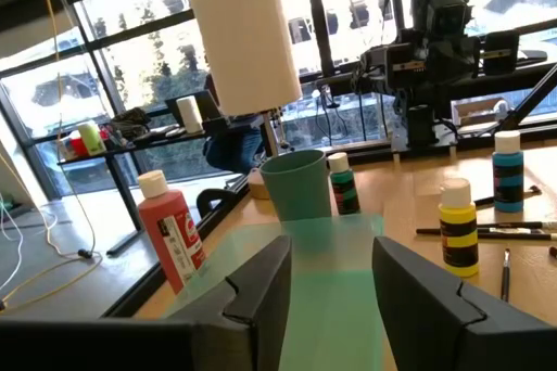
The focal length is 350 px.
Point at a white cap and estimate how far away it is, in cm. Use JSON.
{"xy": [151, 180], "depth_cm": 36.6}
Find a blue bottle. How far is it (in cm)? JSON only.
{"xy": [508, 157], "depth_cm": 42.4}
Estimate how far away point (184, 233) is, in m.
0.38
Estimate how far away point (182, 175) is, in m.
3.99
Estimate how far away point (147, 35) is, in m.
3.51
